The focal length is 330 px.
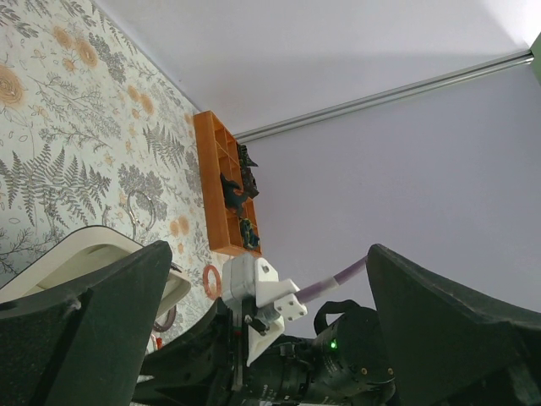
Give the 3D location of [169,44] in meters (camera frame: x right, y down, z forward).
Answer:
(-0.215, -0.340, 0.679)

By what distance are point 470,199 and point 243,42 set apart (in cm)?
74.7

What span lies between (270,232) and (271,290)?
83.1cm

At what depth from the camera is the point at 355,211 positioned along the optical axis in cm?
101.2

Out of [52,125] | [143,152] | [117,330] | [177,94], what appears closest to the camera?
[117,330]

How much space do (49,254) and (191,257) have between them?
40.3 cm

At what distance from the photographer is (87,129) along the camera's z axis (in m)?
0.442

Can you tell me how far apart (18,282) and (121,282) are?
0.204 metres

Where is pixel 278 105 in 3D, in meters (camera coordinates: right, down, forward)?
(0.018, -0.310, 0.998)

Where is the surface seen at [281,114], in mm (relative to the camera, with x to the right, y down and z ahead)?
(30, -299, 1059)

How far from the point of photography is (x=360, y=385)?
0.798 feet

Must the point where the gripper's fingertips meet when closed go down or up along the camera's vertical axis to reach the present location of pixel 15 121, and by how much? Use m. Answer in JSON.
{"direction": "up", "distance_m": 0.109}

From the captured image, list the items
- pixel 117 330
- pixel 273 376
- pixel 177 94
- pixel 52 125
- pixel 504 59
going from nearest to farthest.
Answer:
1. pixel 117 330
2. pixel 273 376
3. pixel 52 125
4. pixel 177 94
5. pixel 504 59

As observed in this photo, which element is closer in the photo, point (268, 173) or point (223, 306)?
point (223, 306)

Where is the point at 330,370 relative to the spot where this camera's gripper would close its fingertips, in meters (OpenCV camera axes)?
(0.049, 0.109, 0.108)

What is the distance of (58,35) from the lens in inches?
16.94

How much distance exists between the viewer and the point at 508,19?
799 mm

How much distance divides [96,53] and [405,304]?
571 mm

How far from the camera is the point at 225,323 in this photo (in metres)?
0.283

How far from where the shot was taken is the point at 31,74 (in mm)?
373

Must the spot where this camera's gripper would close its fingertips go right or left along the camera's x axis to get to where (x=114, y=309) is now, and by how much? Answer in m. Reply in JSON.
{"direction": "left", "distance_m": 0.044}

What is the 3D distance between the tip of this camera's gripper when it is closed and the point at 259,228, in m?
0.922

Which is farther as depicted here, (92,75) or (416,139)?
(416,139)

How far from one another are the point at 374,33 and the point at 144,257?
2.710 feet

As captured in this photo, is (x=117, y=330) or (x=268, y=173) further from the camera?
(x=268, y=173)

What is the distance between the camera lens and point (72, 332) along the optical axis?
78mm

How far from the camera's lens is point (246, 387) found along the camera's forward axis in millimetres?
266
